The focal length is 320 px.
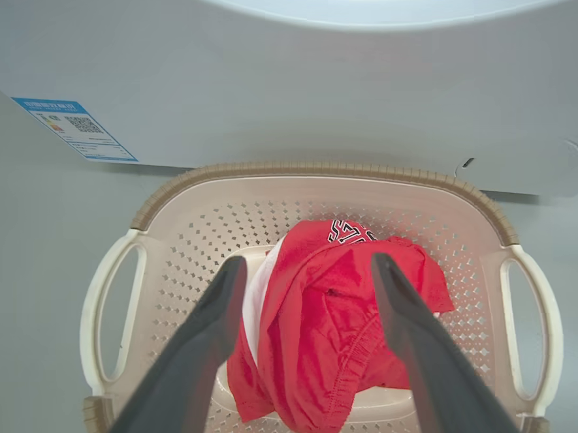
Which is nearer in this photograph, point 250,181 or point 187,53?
point 187,53

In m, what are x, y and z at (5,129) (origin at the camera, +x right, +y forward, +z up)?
(-0.377, 0.427, 0.116)

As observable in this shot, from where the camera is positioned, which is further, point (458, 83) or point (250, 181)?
point (250, 181)

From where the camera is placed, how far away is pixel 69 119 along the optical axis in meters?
0.303

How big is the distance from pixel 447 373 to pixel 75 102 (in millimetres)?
326

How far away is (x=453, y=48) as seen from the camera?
0.592 ft

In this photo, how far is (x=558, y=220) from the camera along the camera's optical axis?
0.358 m

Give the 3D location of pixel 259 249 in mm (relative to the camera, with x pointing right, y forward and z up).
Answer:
(-31, 348, -37)

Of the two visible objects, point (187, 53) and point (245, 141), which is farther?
point (245, 141)

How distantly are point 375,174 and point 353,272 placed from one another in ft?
0.257

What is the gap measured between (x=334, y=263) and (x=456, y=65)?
15.9 centimetres

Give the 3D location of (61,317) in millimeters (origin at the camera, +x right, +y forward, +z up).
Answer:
(-247, 357, -111)

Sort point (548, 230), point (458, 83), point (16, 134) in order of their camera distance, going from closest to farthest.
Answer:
point (458, 83), point (548, 230), point (16, 134)

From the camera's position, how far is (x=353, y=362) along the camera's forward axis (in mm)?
229

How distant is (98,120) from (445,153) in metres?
0.326

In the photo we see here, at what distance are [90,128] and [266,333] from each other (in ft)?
0.849

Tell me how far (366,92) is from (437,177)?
0.081m

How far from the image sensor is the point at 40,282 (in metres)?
0.371

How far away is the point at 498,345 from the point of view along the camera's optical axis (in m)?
0.216

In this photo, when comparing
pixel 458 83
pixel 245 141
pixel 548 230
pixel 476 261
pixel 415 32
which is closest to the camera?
pixel 415 32

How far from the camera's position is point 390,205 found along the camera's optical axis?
0.267 meters

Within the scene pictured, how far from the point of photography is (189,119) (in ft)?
0.936

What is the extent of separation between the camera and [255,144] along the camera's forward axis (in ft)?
1.026
